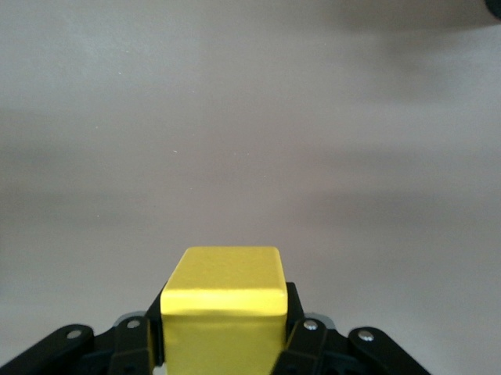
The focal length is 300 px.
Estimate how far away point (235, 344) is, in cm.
12.0
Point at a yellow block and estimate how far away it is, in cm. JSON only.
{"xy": [223, 301], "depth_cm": 11.8}
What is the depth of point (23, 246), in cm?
56.0
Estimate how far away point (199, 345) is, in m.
0.120
